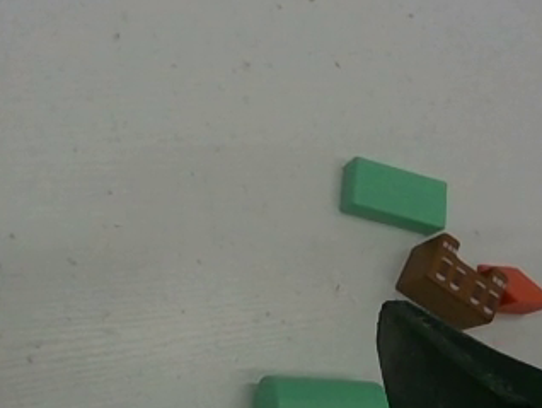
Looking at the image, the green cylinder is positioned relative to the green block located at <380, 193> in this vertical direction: down.
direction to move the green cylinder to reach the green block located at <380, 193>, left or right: right
